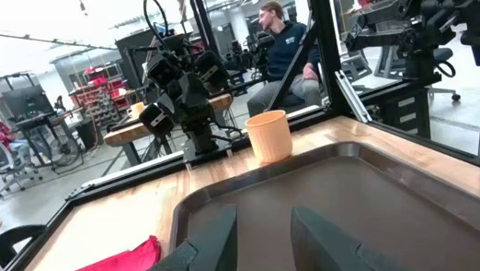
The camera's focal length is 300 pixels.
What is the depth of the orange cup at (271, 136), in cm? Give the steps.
True span ≈ 7.8 cm
Edge pixels: (251, 141), (289, 132)
Span in pixels = √((289 - 251)² + (141 - 132)²) = 39 px
Depth = focal length × true span / span in pixels = 300 × 7.8 / 39 = 60.0 cm
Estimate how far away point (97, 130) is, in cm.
504.5
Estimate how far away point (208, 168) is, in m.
0.715
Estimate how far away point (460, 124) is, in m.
2.259
